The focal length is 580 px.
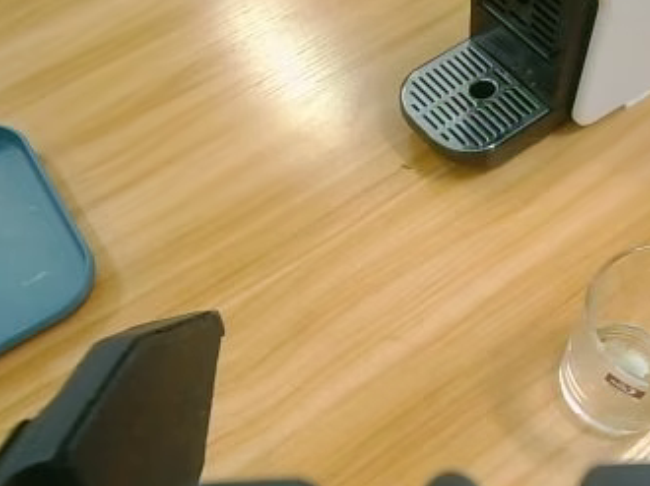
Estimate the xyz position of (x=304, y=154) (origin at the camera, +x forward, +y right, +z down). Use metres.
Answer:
(0.428, -0.012, -0.059)

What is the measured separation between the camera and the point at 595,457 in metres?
0.281

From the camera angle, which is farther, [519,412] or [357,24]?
[357,24]

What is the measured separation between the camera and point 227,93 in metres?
0.468

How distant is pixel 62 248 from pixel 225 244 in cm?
10.2

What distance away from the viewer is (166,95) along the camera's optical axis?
0.476 metres

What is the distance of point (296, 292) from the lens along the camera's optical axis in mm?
369

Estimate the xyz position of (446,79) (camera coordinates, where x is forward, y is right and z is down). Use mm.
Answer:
(410, 82, -108)

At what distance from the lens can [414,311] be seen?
348mm

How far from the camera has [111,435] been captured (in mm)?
86

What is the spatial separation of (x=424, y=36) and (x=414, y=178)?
0.433 feet

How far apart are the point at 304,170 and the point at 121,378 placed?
336 mm

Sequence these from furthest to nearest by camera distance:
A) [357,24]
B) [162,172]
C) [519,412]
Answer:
1. [357,24]
2. [162,172]
3. [519,412]

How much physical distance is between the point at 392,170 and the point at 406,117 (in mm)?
35

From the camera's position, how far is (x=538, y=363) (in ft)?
1.038

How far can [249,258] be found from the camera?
0.388 m

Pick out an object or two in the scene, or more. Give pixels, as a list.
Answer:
- glass (639, 343)
